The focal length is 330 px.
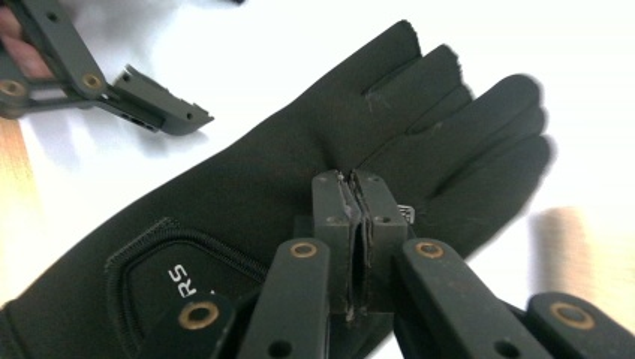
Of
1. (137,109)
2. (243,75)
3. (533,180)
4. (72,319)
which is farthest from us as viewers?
(243,75)

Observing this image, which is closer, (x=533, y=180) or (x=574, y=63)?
(x=533, y=180)

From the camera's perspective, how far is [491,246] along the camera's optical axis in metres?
0.143

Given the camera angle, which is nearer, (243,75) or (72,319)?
(72,319)

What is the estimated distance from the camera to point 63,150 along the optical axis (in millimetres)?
157

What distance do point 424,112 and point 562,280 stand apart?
9.5 centimetres

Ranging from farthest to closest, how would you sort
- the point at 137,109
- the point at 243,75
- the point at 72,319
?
1. the point at 243,75
2. the point at 137,109
3. the point at 72,319

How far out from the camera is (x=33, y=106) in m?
0.108

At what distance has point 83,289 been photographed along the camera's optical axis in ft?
0.361

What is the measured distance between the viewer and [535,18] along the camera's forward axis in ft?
0.634

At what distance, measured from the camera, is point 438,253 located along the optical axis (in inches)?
2.66

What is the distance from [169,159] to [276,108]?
58 mm

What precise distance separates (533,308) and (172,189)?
12.0cm

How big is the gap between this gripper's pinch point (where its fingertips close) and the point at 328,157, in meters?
0.032

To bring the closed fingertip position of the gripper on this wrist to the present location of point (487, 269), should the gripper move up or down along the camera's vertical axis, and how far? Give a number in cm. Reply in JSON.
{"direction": "down", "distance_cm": 3.3}

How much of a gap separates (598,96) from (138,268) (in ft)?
0.783

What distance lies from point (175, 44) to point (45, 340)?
0.147 m

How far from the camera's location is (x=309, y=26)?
18.6 cm

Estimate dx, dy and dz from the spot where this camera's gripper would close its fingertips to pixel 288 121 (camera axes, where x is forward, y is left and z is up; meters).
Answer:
(0.033, 0.022, 0.032)

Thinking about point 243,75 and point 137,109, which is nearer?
point 137,109

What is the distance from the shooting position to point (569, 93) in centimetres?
17.7

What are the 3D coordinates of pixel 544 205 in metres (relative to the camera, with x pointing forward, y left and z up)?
(0.155, -0.109, -0.013)

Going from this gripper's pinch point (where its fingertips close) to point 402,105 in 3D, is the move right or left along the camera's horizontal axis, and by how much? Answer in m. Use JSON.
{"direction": "right", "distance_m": 0.031}

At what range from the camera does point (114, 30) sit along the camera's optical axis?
17.9cm

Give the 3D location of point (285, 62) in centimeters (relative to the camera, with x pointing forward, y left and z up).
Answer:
(17.8, 1.7, 6.4)

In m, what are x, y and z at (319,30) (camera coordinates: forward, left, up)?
(0.185, -0.002, 0.085)

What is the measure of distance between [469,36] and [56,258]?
23.9 cm
